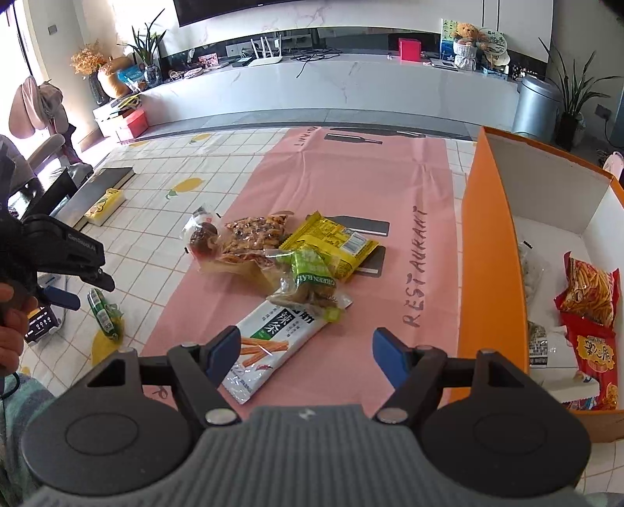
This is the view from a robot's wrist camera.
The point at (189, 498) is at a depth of 3.1cm.
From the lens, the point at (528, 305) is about 24.0cm away.
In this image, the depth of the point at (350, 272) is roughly 28.3cm.
